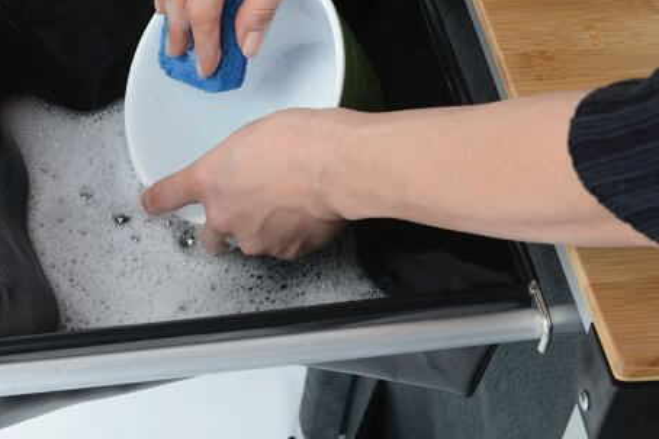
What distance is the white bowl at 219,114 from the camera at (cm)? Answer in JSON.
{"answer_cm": 113.8}

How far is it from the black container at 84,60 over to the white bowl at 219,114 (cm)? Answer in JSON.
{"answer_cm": 9.4}

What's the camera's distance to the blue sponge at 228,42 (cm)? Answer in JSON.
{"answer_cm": 105.3}

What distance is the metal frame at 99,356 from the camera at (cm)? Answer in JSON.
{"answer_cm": 89.4}

